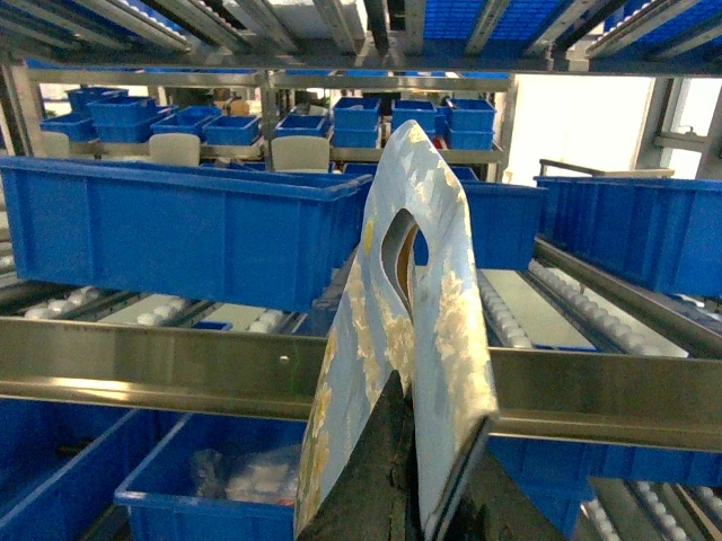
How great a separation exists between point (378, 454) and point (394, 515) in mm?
10

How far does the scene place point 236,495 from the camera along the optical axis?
3.297 feet

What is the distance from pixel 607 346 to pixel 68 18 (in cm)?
127.2

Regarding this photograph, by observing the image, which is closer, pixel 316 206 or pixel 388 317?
pixel 388 317

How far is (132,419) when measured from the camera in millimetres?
1051

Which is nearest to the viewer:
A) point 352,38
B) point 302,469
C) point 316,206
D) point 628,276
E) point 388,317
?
point 388,317

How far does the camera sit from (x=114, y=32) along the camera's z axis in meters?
1.125

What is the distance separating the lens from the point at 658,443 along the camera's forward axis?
1.540 feet

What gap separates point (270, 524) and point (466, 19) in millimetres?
1074

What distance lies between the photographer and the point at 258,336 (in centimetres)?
48.8

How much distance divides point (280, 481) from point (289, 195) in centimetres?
76.3

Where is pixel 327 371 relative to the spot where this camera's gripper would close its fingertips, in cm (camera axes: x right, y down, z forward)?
(-2.5, 1.0, 6.4)

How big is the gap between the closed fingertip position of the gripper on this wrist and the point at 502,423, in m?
0.407

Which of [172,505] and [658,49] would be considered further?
[658,49]

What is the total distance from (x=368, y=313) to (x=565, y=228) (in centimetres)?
96.6

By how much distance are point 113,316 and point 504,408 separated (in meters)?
0.605

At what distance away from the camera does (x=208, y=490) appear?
3.225 ft

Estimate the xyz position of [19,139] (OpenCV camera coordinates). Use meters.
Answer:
(-0.943, -0.383, 1.206)

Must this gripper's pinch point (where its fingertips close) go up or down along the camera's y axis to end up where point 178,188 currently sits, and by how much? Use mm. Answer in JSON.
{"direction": "up", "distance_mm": 145}

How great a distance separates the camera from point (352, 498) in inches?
2.50

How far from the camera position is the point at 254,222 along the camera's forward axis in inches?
23.46

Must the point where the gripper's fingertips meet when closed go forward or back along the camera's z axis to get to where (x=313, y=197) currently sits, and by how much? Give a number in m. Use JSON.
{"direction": "forward", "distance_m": 0.466}

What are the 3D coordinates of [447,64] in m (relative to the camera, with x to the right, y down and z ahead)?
(0.188, -0.539, 1.121)

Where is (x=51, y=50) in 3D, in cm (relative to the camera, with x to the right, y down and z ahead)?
(-86.5, -62.7, 121.5)

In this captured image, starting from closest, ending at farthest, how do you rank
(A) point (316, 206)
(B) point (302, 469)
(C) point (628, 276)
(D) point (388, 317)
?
(D) point (388, 317) → (B) point (302, 469) → (A) point (316, 206) → (C) point (628, 276)

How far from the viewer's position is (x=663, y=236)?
662 millimetres
